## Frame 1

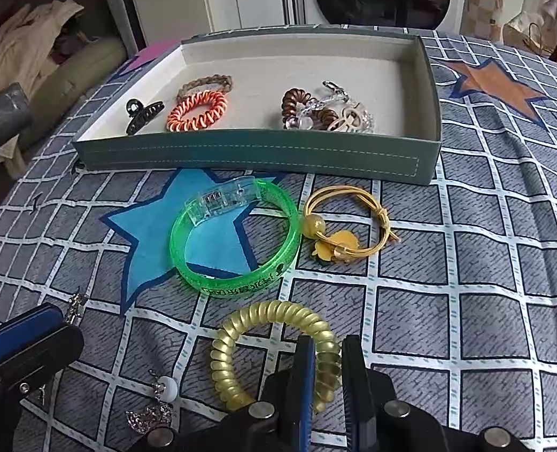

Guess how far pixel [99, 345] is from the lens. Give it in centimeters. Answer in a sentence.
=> Pixel [99, 345] is at a depth of 15.9 cm.
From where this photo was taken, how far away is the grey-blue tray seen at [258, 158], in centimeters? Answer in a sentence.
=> From the viewpoint of this photo, the grey-blue tray seen at [258, 158] is 21.5 cm away.
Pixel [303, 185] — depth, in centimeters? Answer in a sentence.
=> The camera is separated from pixel [303, 185] by 20.9 cm.
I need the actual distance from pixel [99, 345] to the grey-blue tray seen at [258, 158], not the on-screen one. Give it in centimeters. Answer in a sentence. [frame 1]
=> A string stretched from pixel [99, 345] to the grey-blue tray seen at [258, 158] would measure 15.2 cm.
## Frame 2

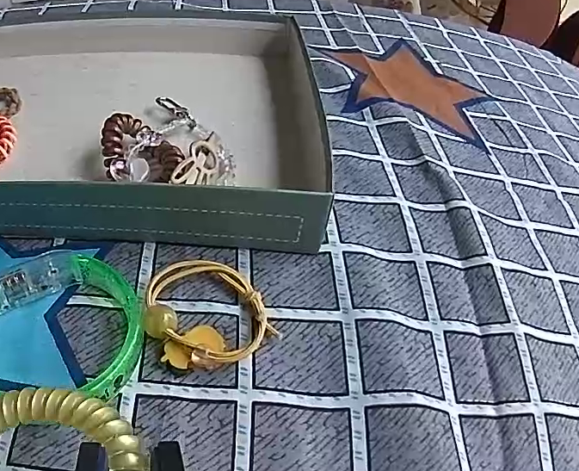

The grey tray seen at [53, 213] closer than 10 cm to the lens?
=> nope
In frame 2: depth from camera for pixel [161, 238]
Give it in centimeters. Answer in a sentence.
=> The distance between the lens and pixel [161, 238] is 23.4 cm.
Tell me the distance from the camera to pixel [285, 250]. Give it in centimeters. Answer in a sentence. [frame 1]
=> Measured from the camera, pixel [285, 250] is 16.5 cm away.
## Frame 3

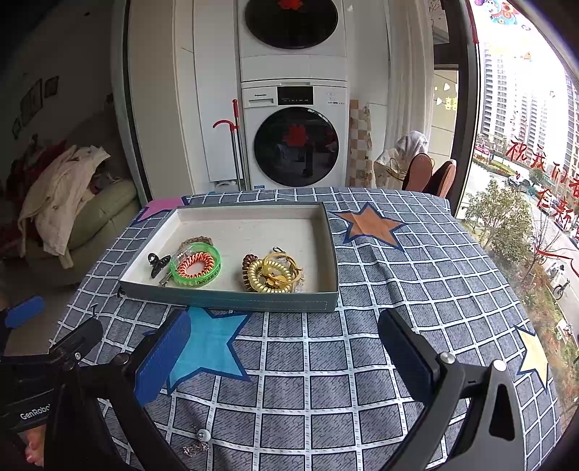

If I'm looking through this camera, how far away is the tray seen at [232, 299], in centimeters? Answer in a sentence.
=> Measured from the camera, the tray seen at [232, 299] is 23.6 cm away.
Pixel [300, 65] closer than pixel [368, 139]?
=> yep
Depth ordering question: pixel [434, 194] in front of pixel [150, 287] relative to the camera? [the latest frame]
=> nope
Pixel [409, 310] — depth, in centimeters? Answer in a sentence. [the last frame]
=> From where the picture was taken, pixel [409, 310] is about 22.7 cm away.
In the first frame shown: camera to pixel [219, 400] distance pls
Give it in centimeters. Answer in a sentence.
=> Along the camera's viewing axis, pixel [219, 400] is 13.3 cm out.
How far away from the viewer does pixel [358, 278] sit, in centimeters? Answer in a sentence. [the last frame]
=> The estimated depth of pixel [358, 278] from the camera is 28.2 cm.
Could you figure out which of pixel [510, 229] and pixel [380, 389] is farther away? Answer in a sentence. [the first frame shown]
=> Measured from the camera, the farther of pixel [510, 229] and pixel [380, 389] is pixel [510, 229].
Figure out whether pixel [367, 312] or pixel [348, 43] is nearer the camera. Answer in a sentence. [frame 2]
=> Between pixel [348, 43] and pixel [367, 312], the one closer to the camera is pixel [367, 312].
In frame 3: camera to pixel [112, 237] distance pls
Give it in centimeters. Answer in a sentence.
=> The distance from the camera to pixel [112, 237] is 81.9 cm.
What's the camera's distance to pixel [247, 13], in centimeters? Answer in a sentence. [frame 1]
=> The camera depth at pixel [247, 13] is 114.2 cm.
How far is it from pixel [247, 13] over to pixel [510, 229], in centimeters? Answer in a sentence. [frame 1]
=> The straight-line distance between pixel [247, 13] and pixel [510, 229] is 134.3 cm.
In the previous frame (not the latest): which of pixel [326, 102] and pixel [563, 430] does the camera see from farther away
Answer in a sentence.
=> Out of pixel [326, 102] and pixel [563, 430], the one further from the camera is pixel [326, 102].
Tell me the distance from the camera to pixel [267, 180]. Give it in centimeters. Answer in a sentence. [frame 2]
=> Relative to the camera, pixel [267, 180] sits at a depth of 27.8 cm.
